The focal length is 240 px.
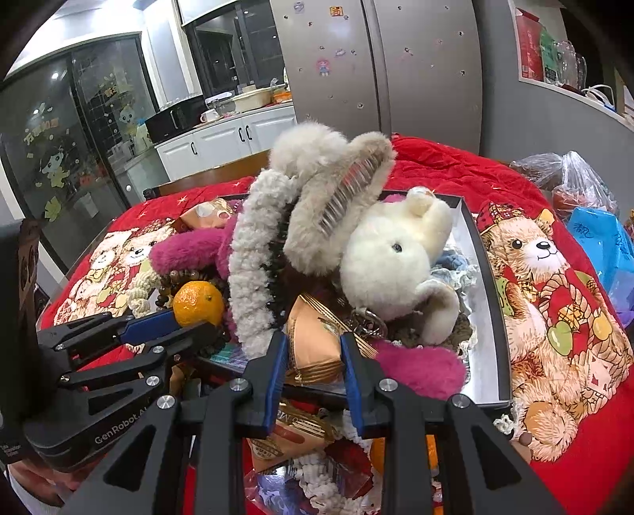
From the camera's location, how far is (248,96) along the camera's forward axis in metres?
1.300

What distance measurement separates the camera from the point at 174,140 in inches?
58.21

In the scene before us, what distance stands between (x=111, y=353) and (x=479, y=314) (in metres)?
0.360

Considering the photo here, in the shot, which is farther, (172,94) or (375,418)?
(172,94)

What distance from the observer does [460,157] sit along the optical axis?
12.91 inches

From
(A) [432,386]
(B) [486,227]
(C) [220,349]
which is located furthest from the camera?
(B) [486,227]

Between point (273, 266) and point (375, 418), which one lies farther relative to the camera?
point (273, 266)

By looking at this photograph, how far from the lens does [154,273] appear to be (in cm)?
18.3

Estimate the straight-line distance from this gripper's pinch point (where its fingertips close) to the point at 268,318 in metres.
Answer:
0.032

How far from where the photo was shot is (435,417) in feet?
0.202

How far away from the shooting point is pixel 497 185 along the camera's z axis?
277 mm

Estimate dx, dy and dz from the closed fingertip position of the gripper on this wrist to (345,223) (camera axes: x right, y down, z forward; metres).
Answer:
(0.018, -0.065, 0.008)

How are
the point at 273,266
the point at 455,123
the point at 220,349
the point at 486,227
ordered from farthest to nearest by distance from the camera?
the point at 455,123 → the point at 486,227 → the point at 220,349 → the point at 273,266

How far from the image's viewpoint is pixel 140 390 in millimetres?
79

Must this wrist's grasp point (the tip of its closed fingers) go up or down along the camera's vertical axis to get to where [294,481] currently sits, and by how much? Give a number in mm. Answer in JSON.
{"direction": "down", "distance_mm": 89}

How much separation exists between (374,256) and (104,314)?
19.7cm

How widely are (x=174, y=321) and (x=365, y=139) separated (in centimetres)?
19.0

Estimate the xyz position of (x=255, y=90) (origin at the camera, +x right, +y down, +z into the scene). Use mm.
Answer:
(-400, -1289, 1318)

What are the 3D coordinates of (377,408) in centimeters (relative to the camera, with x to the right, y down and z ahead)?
(2.1, 4.4, 6.8)

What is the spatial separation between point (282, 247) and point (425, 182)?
0.901ft

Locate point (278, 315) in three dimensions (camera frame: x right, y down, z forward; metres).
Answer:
(-0.021, 0.026, 0.150)

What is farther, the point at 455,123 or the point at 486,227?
the point at 455,123

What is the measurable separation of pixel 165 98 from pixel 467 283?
255.4 centimetres

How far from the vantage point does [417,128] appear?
0.890 meters

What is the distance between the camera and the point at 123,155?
4.936 ft

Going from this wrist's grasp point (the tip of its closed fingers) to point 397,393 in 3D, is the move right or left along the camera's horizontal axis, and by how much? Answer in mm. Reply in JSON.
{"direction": "right", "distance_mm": 27}

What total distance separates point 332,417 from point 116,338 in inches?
6.13
